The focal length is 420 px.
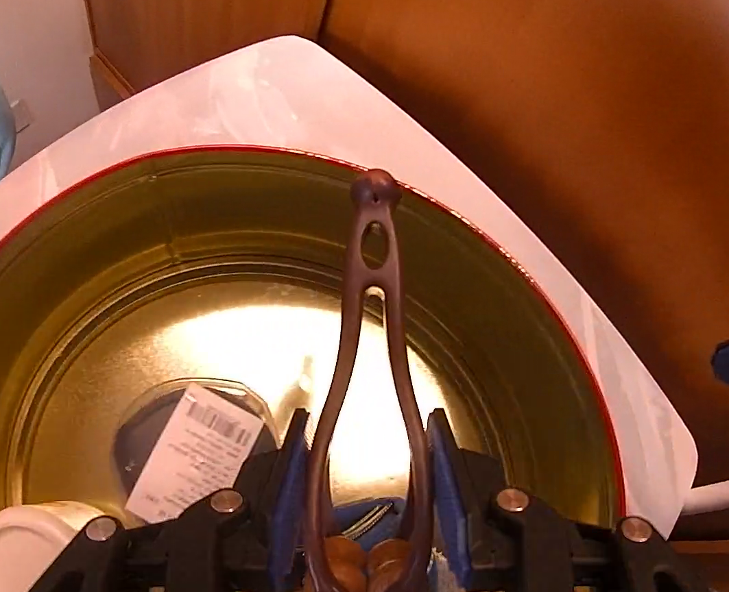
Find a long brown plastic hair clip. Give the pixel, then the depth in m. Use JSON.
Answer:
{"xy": [369, 391], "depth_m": 0.200}

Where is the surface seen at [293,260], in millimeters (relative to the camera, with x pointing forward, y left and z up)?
(211, 36, 18)

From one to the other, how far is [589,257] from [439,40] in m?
0.201

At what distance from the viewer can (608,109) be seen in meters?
0.215

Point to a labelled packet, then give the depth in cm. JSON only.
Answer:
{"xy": [198, 446], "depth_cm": 14.8}

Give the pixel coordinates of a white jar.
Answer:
(30, 545)

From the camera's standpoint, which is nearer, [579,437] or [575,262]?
[579,437]

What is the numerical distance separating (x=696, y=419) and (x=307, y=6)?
1.651ft

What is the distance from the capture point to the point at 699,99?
0.536 feet

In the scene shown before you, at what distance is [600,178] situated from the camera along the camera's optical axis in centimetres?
24.9

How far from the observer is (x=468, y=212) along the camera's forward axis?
0.267 meters

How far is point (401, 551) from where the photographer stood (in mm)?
95

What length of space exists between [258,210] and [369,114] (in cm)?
14.8

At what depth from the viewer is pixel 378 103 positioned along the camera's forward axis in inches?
11.43

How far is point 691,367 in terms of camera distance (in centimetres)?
26.5

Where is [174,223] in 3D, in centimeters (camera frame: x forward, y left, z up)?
(17.1, 8.4, 3.3)

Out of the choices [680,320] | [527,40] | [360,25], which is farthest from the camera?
[360,25]

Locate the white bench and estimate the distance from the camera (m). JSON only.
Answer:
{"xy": [249, 90], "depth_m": 0.266}

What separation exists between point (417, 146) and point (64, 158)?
0.790 ft

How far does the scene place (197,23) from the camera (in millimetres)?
411

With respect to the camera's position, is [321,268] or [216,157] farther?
[321,268]
